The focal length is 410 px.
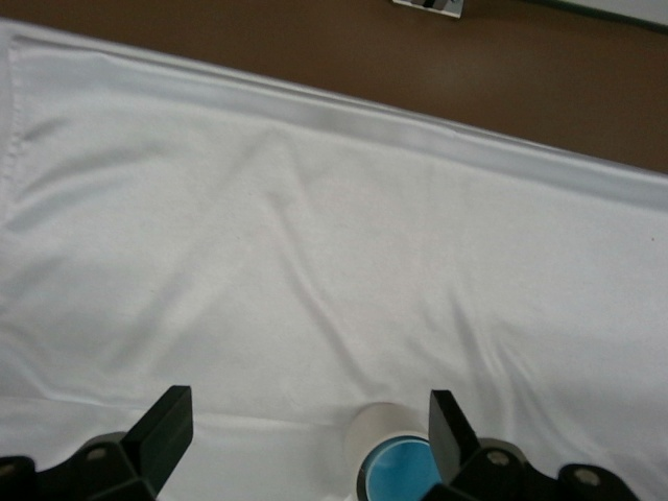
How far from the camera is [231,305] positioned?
42.1cm

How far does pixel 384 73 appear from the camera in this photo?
1.453 feet

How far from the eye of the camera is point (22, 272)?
400 millimetres

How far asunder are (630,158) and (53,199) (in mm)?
634

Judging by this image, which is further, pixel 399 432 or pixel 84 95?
pixel 84 95

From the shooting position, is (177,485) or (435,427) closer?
(435,427)

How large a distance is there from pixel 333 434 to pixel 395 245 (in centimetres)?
21.2

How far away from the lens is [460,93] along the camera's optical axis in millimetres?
450

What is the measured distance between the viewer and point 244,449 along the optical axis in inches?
16.49

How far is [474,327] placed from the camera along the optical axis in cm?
44.6

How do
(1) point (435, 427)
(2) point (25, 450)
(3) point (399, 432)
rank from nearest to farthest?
1. (1) point (435, 427)
2. (3) point (399, 432)
3. (2) point (25, 450)

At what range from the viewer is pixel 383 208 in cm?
43.9

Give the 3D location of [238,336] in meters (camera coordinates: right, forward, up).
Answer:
(-0.103, 0.421, -0.085)

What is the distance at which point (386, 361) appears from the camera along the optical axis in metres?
0.436

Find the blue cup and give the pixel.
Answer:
(401,475)

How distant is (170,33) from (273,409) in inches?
16.13

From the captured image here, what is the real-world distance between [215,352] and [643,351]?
48.3 cm

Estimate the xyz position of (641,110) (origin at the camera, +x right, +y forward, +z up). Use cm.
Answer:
(35.6, 46.9, 17.0)

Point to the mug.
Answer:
[384,430]
